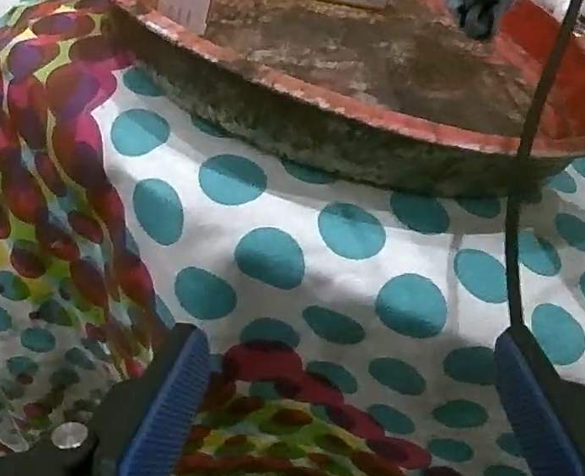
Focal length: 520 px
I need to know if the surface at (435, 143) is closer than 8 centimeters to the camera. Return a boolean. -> False
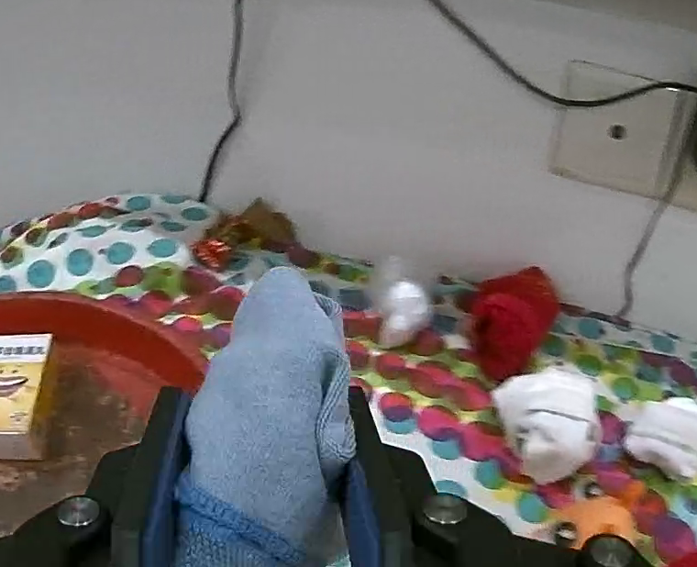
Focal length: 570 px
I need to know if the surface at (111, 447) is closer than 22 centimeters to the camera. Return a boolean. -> False
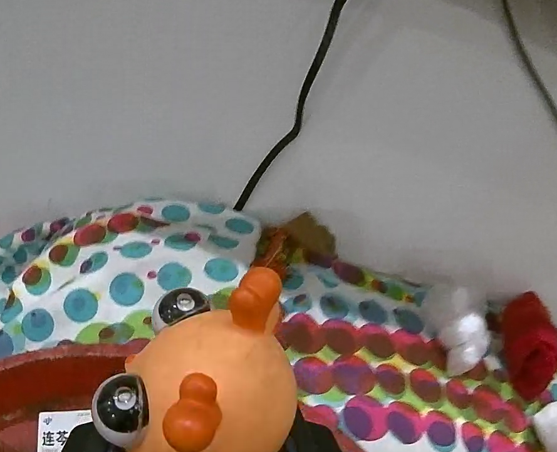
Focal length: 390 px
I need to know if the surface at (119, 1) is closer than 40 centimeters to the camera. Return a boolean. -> True
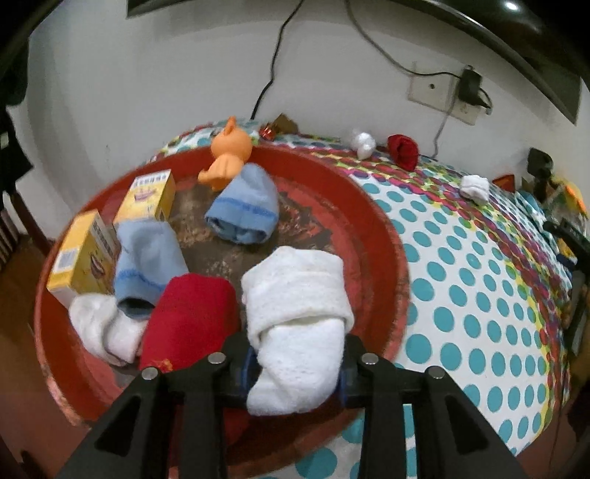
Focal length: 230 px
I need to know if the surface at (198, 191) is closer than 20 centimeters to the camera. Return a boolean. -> False
